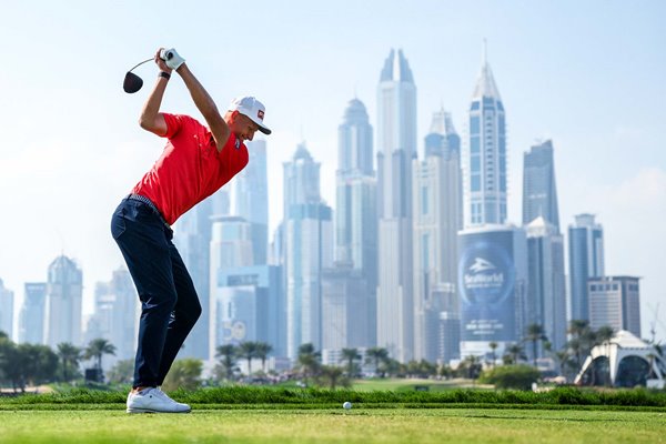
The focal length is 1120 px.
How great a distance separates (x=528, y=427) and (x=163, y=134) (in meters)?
3.40

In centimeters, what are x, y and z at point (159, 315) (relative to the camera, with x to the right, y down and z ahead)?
(-127, 69, 825)

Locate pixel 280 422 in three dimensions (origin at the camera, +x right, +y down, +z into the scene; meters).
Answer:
(-0.34, 1.28, 7.19)

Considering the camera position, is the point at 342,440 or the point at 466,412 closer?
the point at 342,440

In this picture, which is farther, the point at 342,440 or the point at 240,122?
the point at 240,122

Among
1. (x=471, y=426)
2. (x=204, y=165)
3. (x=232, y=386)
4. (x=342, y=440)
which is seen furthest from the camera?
(x=232, y=386)

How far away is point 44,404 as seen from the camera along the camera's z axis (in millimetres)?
10773

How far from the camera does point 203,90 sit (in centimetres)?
830

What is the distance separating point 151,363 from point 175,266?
0.81 meters

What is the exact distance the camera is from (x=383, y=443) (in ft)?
19.3

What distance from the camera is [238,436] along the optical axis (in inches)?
242

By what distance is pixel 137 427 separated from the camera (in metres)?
6.70

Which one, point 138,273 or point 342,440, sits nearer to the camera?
point 342,440

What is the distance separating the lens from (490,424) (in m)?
7.41

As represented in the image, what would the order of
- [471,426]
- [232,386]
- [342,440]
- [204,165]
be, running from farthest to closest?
[232,386] → [204,165] → [471,426] → [342,440]

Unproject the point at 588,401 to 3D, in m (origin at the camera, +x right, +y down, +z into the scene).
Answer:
(2.74, 1.92, 12.04)

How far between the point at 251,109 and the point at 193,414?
2.37 meters

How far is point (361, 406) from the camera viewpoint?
10.5m

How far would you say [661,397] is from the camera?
12320mm

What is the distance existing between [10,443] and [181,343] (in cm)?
294

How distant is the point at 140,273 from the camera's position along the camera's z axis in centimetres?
825

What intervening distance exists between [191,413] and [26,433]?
1949 millimetres

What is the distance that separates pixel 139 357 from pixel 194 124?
179cm
